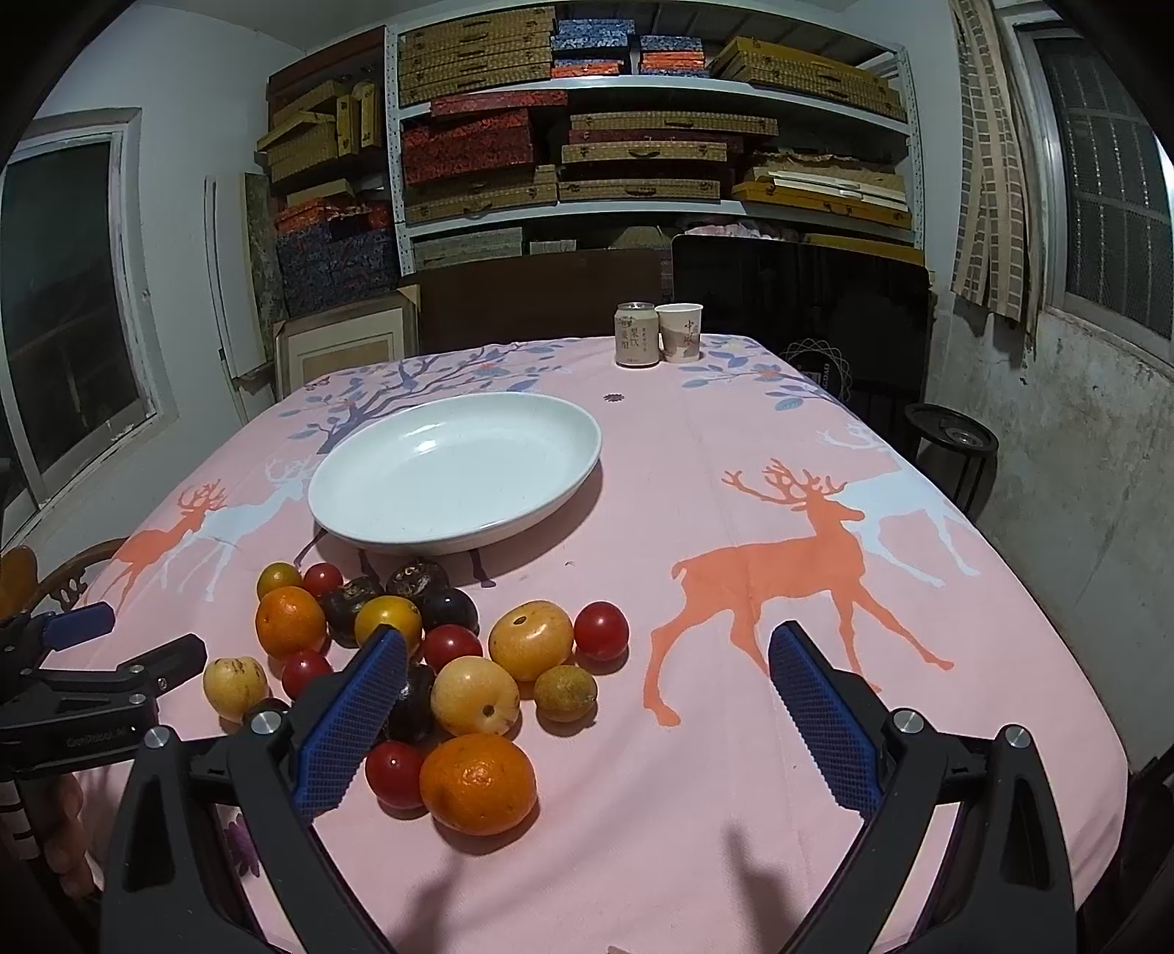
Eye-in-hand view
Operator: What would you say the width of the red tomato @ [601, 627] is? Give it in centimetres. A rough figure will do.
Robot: ~3 cm
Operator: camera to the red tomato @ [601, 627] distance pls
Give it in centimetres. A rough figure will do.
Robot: ~22 cm
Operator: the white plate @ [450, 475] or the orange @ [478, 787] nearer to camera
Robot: the orange
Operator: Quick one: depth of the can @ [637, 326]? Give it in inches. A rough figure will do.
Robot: ~24 in
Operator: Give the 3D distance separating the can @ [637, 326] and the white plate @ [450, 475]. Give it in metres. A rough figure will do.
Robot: ~0.37 m
